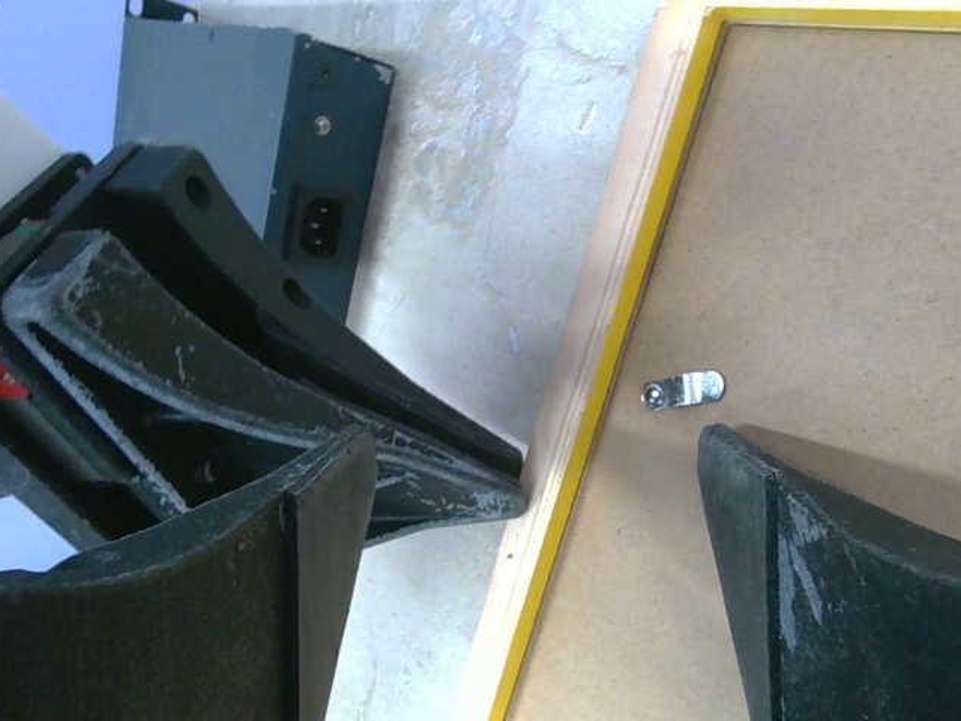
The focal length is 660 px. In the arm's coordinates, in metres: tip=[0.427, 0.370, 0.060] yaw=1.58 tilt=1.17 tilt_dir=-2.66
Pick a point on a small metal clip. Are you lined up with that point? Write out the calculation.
Small metal clip: at (692, 389)
Going straight down, the gripper lands at: (645, 434)
Error right in the picture: about 0.018 m
Error up in the picture: about 0.012 m
Picture right, in the arm's axes = (cos(yaw), sin(yaw)) = (cos(1.58), sin(1.58)) = (-0.009, 1.000)
Picture up, in the arm's axes = (-sin(yaw), cos(yaw)) = (-1.000, -0.009)
Move = error right * picture right + error up * picture up = 0.018 * (-0.009, 1.000) + 0.012 * (-1.000, -0.009) = (-0.012, 0.018) m
Goal = tip + move = (0.427, 0.370) + (-0.012, 0.018) = (0.415, 0.388) m
Length of the move = sqrt((-0.012)^2 + 0.018^2) = 0.022 m
Lined up (within 0.02 m)? 0.022 >= 0.02, so no
